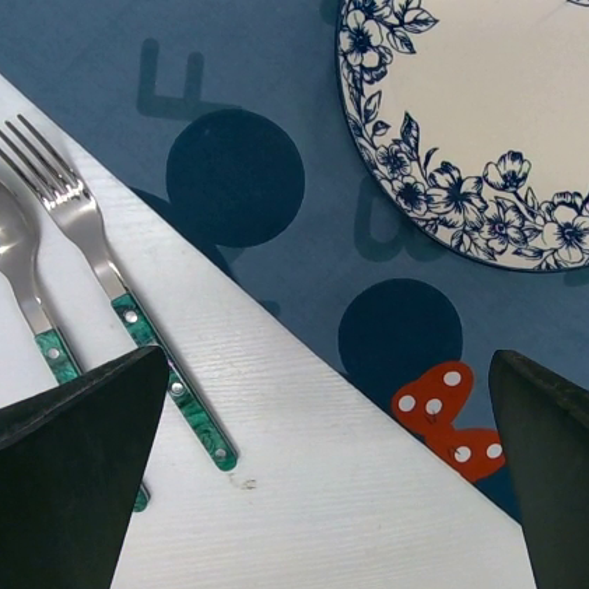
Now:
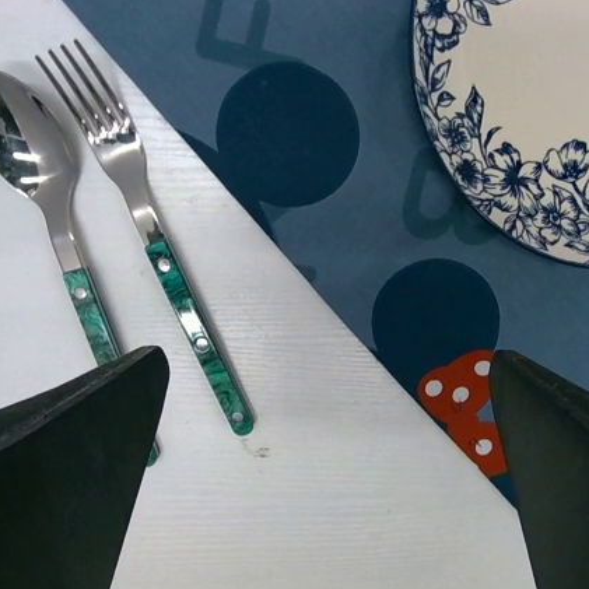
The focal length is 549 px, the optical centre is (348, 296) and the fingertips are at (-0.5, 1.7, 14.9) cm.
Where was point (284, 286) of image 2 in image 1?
[250, 322]
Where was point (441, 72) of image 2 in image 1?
[373, 103]
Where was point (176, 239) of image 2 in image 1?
[141, 290]
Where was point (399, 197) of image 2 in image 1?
[349, 226]
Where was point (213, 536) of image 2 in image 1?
[211, 571]
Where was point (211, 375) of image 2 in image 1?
[190, 417]
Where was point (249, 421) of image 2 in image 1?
[233, 456]
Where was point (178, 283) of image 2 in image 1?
[147, 332]
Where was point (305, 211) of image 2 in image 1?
[261, 249]
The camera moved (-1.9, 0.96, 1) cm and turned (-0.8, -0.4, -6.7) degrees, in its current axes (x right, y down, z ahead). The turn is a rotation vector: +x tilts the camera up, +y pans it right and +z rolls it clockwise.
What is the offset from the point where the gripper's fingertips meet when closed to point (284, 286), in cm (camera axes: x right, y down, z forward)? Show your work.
Match in image 1: (250, 322)
Lens distortion: small
Corrected for the turn = (250, 322) rotated by (0.8, 0.4, 6.7) degrees = (252, 303)
Disparity in x = 252 − 284 = -32 px
Pixels from centre = 252 − 348 = -96 px
Depth = (focal length × move right − pixels from centre × move ahead) / disparity = (549 × (-1.9) − (-96) × 1) / (-32) = (-1043.1 − (-96)) / (-32) = -947.1 / (-32) = 29.6 cm
Right of the camera = (x − centre x) × depth / focal length = (284 − 348) × 29.6 / 549 = -3.5 cm
Down from the camera = (y − centre y) × depth / focal length = (286 − 296) × 29.6 / 549 = -0.5 cm
Offset = (right, down, depth) − fingertips = (-3.5, -0.5, 29.6) − (-0.5, 1.7, 14.9) = (-3.0, -2.2, 14.7) cm
Between the fingers? no
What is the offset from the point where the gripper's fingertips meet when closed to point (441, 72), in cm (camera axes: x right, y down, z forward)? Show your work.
Match in image 1: (373, 103)
Lens distortion: small
Corrected for the turn = (373, 103) rotated by (0.8, 0.4, 6.7) degrees = (400, 99)
Disparity in x = 400 − 441 = -41 px
Pixels from centre = 400 − 348 = 52 px
Depth = (focal length × move right − pixels from centre × move ahead) / disparity = (549 × (-1.9) − 52 × 1) / (-41) = (-1043.1 − 52) / (-41) = -1095.1 / (-41) = 26.7 cm
Right of the camera ≈ 4.6 cm
Down from the camera ≈ -11.0 cm
Offset = (right, down, depth) − fingertips = (4.6, -11.0, 26.7) − (-0.5, 1.7, 14.9) = (5.1, -12.7, 11.8) cm
Between the fingers? no
